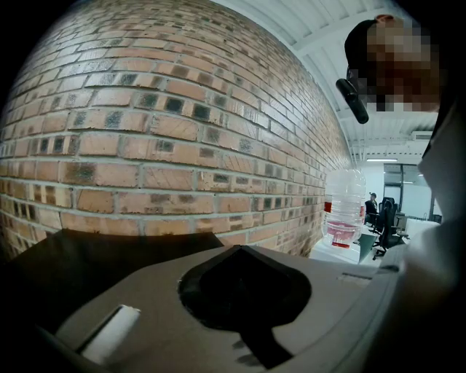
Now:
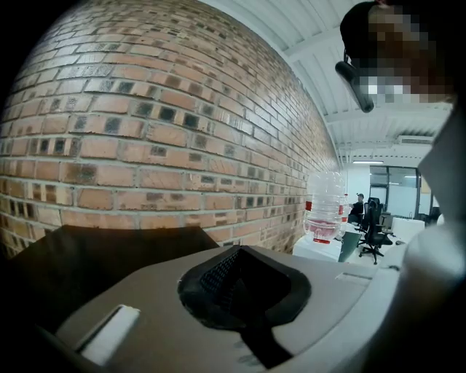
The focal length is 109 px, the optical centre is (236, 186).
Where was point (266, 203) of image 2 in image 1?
[284, 204]
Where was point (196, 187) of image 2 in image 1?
[209, 187]
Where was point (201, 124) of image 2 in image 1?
[213, 115]
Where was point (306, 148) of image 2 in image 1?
[323, 144]
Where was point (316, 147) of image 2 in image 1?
[331, 144]
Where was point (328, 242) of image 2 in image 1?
[348, 246]
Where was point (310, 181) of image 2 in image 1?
[329, 179]
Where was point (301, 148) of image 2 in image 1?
[317, 144]
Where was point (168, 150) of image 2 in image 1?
[176, 145]
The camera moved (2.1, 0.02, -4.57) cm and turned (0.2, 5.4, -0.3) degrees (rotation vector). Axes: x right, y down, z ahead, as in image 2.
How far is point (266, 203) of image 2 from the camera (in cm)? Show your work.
Match in image 1: (284, 204)
Lens distortion: small
Without the rotation = (284, 204) rotated by (-0.2, -5.4, 0.3) degrees = (272, 204)
Parallax in x = 272 − 266 = 6 px, too small to triangulate
Depth by eye ≈ 53.0 cm
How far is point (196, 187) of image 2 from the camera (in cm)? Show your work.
Match in image 1: (209, 187)
Lens distortion: small
Without the rotation = (209, 187) rotated by (-0.2, -5.4, 0.3) degrees = (198, 187)
Parallax in x = 198 − 196 = 2 px, too small to triangulate
Depth by eye ≈ 31.9 cm
